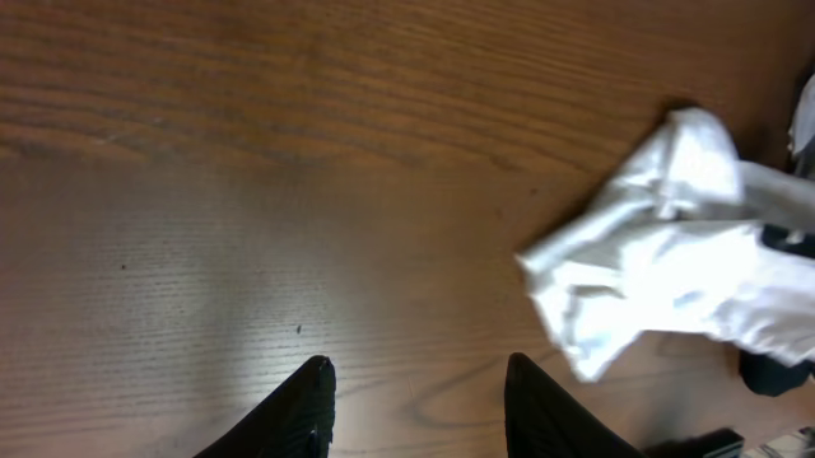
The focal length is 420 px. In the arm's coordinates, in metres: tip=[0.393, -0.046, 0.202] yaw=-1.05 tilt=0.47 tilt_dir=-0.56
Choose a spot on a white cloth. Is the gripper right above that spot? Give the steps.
White cloth: pixel (660, 265)
Where the gripper would land: (284, 208)
Offset right in the image: about 0.335 m
Offset up in the image: about -0.070 m
Image right, in the arm's axes = (cos(yaw), sin(yaw)) = (cos(-1.05), sin(-1.05)) = (0.498, -0.867)
Image up, in the arm's axes = (-sin(yaw), cos(yaw)) = (0.867, 0.498)
Move = offset right * image right + offset up * image up = 0.335 * (0.498, -0.867) + (-0.070) * (0.867, 0.498) = (0.106, -0.325) m
New position = tip + move = (0.393, -0.046) + (0.106, -0.325) = (0.499, -0.371) m
Distance to move = sqrt(0.106^2 + (-0.325)^2) = 0.342 m
Lined up (within 0.02 m)? 0.342 >= 0.02, so no
